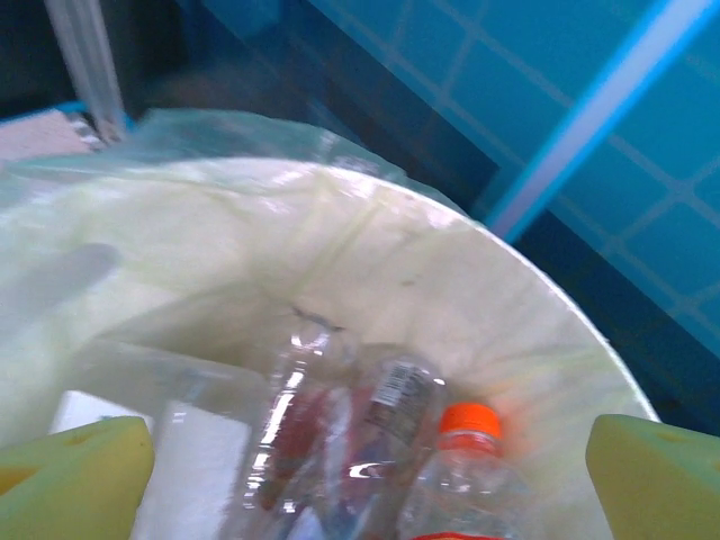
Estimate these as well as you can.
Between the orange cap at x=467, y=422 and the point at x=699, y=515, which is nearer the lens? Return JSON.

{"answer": "point at x=699, y=515"}

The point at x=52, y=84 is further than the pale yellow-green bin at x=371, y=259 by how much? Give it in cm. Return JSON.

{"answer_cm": 31.9}

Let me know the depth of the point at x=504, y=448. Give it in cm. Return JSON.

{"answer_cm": 22.0}

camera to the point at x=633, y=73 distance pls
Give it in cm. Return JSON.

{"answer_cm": 15.5}

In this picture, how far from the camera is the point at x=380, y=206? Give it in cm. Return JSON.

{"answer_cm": 18.6}

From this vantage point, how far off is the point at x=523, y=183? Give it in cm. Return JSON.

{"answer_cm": 20.9}

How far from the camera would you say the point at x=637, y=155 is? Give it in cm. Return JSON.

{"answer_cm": 16.8}

